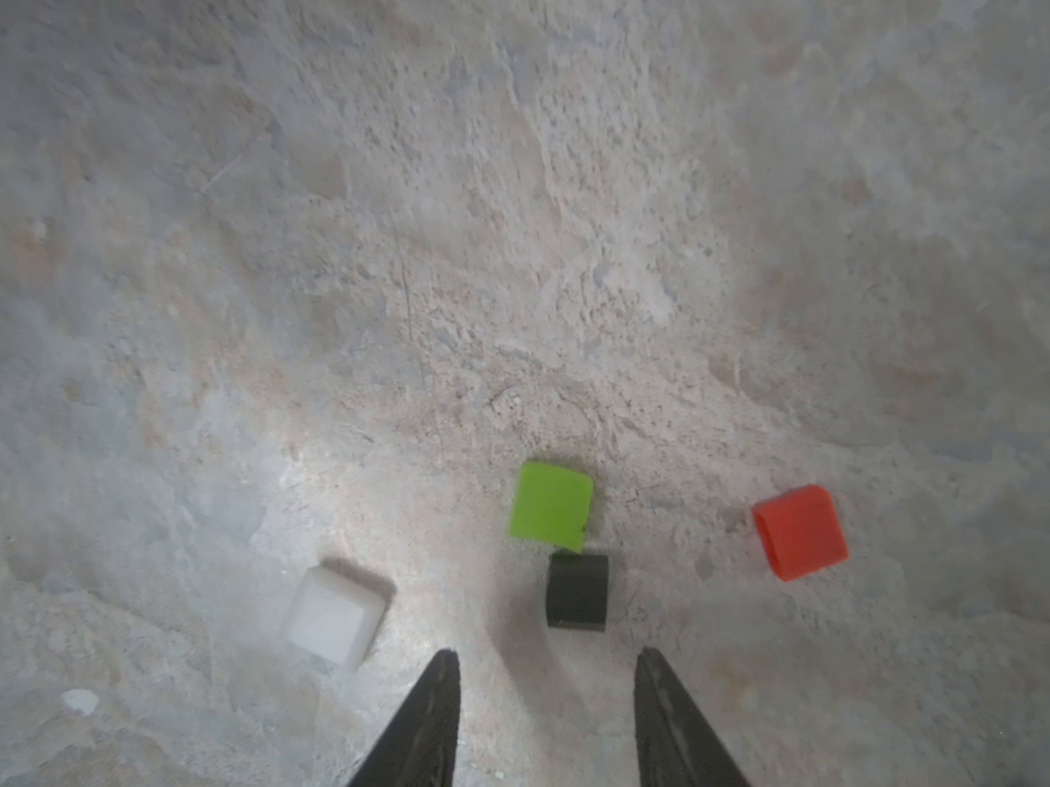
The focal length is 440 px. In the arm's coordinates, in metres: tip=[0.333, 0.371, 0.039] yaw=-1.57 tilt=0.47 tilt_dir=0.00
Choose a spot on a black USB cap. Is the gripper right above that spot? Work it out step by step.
Black USB cap: at (577, 589)
Going straight down, the gripper lands at: (548, 627)
Offset right in the image ≈ 0.006 m
Offset up in the image ≈ 0.012 m
Image right, in the arm's axes = (cos(yaw), sin(yaw)) = (cos(-1.57), sin(-1.57)) = (0.001, -1.000)
Image up, in the arm's axes = (-sin(yaw), cos(yaw)) = (1.000, 0.001)
Move = offset right × image right + offset up × image up = 0.006 × (0.001, -1.000) + 0.012 × (1.000, 0.001) = (0.012, -0.006) m
Goal = tip + move = (0.333, 0.371) + (0.012, -0.006) = (0.345, 0.365) m
Distance to move = √(0.012² + (-0.006)²) = 0.013 m
Lined up (within 0.02 m)? 0.013 < 0.02, so yes
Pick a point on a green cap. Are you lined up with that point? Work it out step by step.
Green cap: at (552, 506)
Going straight down, the gripper lands at: (548, 627)
Offset right in the image ≈ 0.001 m
Offset up in the image ≈ 0.031 m
Image right, in the arm's axes = (cos(yaw), sin(yaw)) = (cos(-1.57), sin(-1.57)) = (0.001, -1.000)
Image up, in the arm's axes = (-sin(yaw), cos(yaw)) = (1.000, 0.001)
Move = offset right × image right + offset up × image up = 0.001 × (0.001, -1.000) + 0.031 × (1.000, 0.001) = (0.031, -0.001) m
Goal = tip + move = (0.333, 0.371) + (0.031, -0.001) = (0.364, 0.370) m
Distance to move = √(0.031² + (-0.001)²) = 0.031 m
Lined up (within 0.02 m)? 0.031 ≥ 0.02, so no
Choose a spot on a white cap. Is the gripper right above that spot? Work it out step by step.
White cap: at (335, 624)
Going straight down, the gripper lands at: (548, 627)
Offset right in the image ≈ -0.055 m
Offset up in the image ≈ 0.001 m
Image right, in the arm's axes = (cos(yaw), sin(yaw)) = (cos(-1.57), sin(-1.57)) = (0.001, -1.000)
Image up, in the arm's axes = (-sin(yaw), cos(yaw)) = (1.000, 0.001)
Move = offset right × image right + offset up × image up = -0.055 × (0.001, -1.000) + 0.001 × (1.000, 0.001) = (0.001, 0.055) m
Goal = tip + move = (0.333, 0.371) + (0.001, 0.055) = (0.334, 0.426) m
Distance to move = √(0.001² + 0.055²) = 0.055 m
Lined up (within 0.02 m)? 0.055 ≥ 0.02, so no
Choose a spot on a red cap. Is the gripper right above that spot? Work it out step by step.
Red cap: at (799, 530)
Going straight down, the gripper lands at: (548, 627)
Offset right in the image ≈ 0.059 m
Offset up in the image ≈ 0.026 m
Image right, in the arm's axes = (cos(yaw), sin(yaw)) = (cos(-1.57), sin(-1.57)) = (0.001, -1.000)
Image up, in the arm's axes = (-sin(yaw), cos(yaw)) = (1.000, 0.001)
Move = offset right × image right + offset up × image up = 0.059 × (0.001, -1.000) + 0.026 × (1.000, 0.001) = (0.026, -0.059) m
Goal = tip + move = (0.333, 0.371) + (0.026, -0.059) = (0.359, 0.312) m
Distance to move = √(0.026² + (-0.059)²) = 0.064 m
Lined up (within 0.02 m)? 0.064 ≥ 0.02, so no
